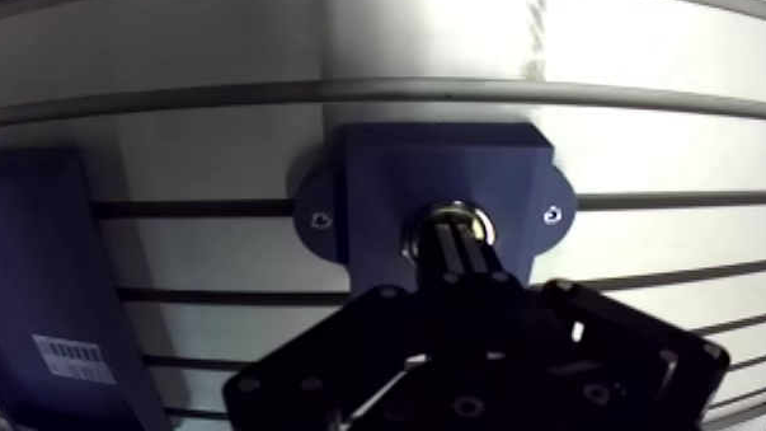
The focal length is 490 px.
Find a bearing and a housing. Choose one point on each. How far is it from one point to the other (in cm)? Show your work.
Bearing: at (483, 223), depth ~ 17.5 cm
Housing: at (383, 176), depth ~ 17.0 cm
Gap in the image plane ~ 4.1 cm
Depth gap = 17.5 - 17.0 = 0.5 cm
Total distance = sqrt(gap in the image plane**2 + depth gap**2) = sqrt(4.1**2 + 0.5**2) = 4.1 cm
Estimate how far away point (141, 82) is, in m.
0.174
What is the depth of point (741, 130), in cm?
18.6
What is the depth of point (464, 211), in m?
0.174
